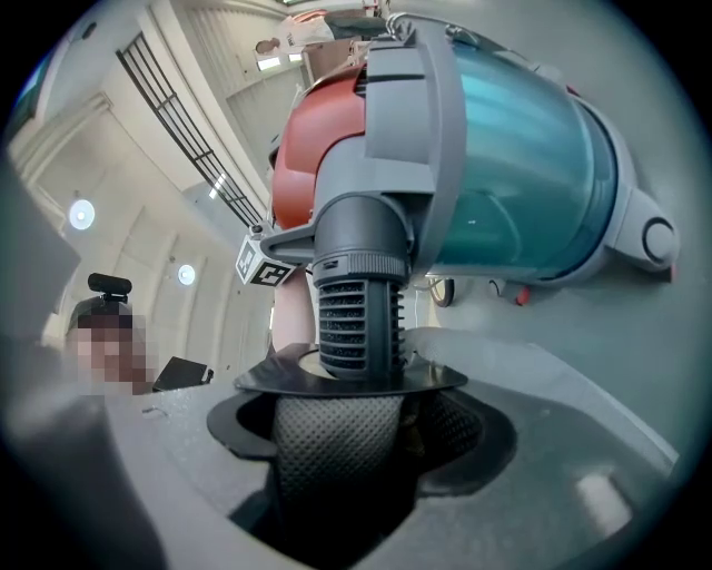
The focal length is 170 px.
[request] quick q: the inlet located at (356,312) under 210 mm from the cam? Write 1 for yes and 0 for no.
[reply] 1
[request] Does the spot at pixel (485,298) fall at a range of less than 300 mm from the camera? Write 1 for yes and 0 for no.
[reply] 0
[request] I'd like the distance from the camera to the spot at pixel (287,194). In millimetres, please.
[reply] 116 mm.
